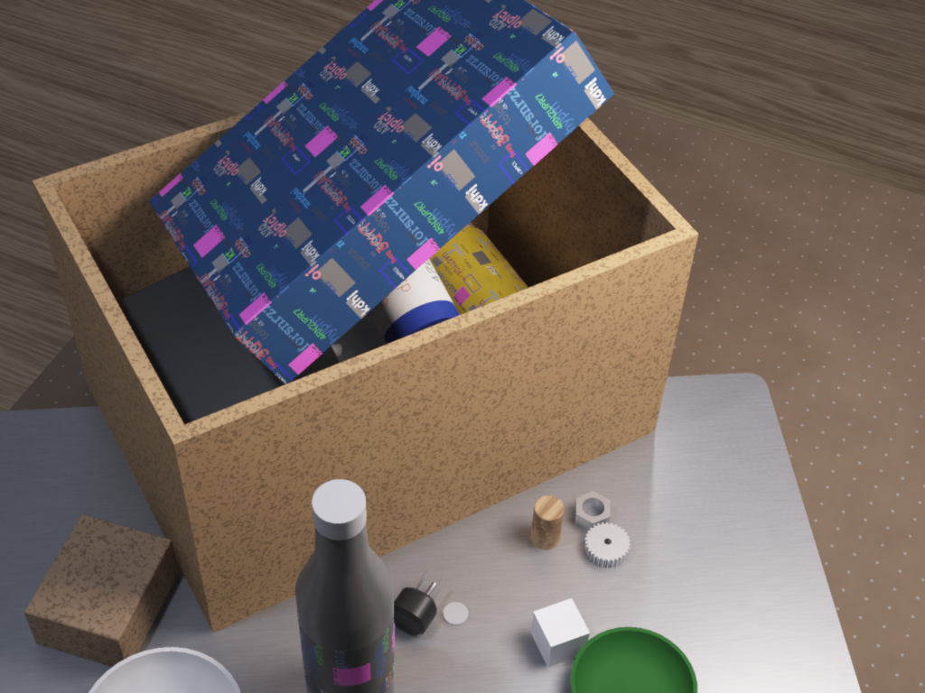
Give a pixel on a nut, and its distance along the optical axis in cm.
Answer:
[594, 503], 106.2 cm

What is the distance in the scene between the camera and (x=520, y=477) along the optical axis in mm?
1058

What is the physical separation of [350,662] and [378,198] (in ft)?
0.939

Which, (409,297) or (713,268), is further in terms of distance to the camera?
(713,268)

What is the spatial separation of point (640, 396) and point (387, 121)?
31.3cm

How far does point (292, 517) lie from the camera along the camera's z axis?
0.937 meters

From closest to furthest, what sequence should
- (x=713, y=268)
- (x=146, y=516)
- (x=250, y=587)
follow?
(x=250, y=587) → (x=146, y=516) → (x=713, y=268)

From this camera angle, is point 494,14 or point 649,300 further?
point 649,300

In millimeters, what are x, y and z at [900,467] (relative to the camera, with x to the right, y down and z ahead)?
(346, 96, 1104)

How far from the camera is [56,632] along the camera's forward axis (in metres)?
0.952

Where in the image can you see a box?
(102, 591)

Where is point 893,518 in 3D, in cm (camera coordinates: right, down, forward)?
(33.1, 13.2, 107.2)

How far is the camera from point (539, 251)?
3.810 feet

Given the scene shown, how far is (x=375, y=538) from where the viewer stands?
1.010 metres

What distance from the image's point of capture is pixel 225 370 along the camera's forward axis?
3.115 feet

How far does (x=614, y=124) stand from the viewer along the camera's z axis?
4.496 feet

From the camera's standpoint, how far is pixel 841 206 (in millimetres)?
1303

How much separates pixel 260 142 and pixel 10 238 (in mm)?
1378

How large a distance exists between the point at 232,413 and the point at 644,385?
35.3 centimetres
